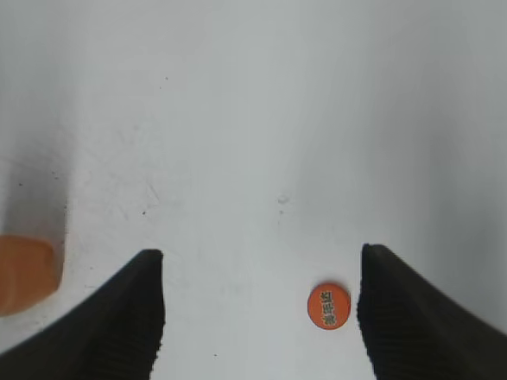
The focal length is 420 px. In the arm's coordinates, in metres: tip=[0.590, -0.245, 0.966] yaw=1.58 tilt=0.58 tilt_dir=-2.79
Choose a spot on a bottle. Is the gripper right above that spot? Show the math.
Bottle: at (23, 278)
Where the gripper would land: (312, 256)
Error right in the picture ≈ -0.203 m
Error up in the picture ≈ -0.014 m
Picture right, in the arm's axes = (cos(yaw), sin(yaw)) = (cos(1.58), sin(1.58)) = (-0.009, 1.000)
Picture up, in the arm's axes = (-sin(yaw), cos(yaw)) = (-1.000, -0.009)
Move = error right · picture right + error up · picture up = -0.203 · (-0.009, 1.000) + (-0.014) · (-1.000, -0.009) = (0.016, -0.203) m
New position = tip + move = (0.590, -0.245) + (0.016, -0.203) = (0.606, -0.448) m
Distance to move = √(0.016² + (-0.203)²) = 0.204 m
Lined up (within 0.02 m)? 0.204 ≥ 0.02, so no
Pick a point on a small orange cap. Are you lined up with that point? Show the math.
Small orange cap: at (328, 306)
Where the gripper would land: (312, 256)
Error right in the picture ≈ 0.011 m
Error up in the picture ≈ -0.032 m
Picture right, in the arm's axes = (cos(yaw), sin(yaw)) = (cos(1.58), sin(1.58)) = (-0.009, 1.000)
Picture up, in the arm's axes = (-sin(yaw), cos(yaw)) = (-1.000, -0.009)
Move = error right · picture right + error up · picture up = 0.011 · (-0.009, 1.000) + (-0.032) · (-1.000, -0.009) = (0.032, 0.011) m
New position = tip + move = (0.590, -0.245) + (0.032, 0.011) = (0.622, -0.234) m
Distance to move = √(0.032² + 0.011²) = 0.034 m
Lined up (within 0.02 m)? 0.034 ≥ 0.02, so no
